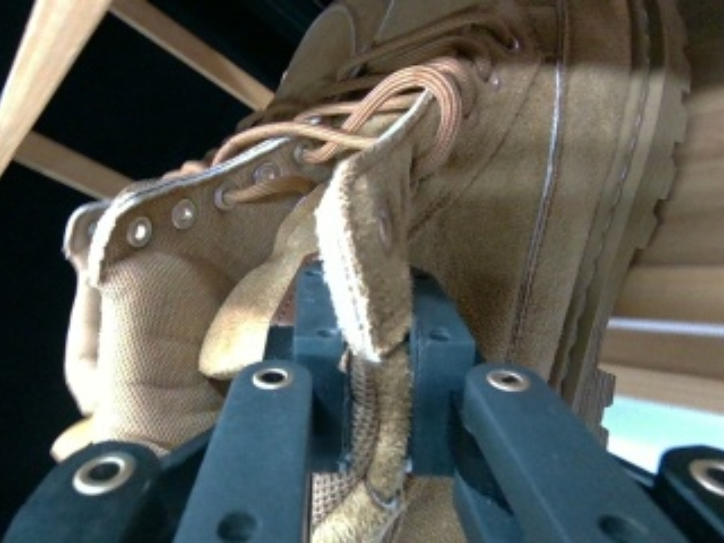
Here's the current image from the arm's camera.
pixel (157, 111) depth value (millimetres): 983
pixel (107, 182) depth value (millimetres): 402
pixel (596, 150) depth value (millimetres): 158
pixel (652, 369) depth value (millimetres): 336
pixel (28, 297) depth value (millimetres): 918
pixel (116, 93) depth value (millimetres): 922
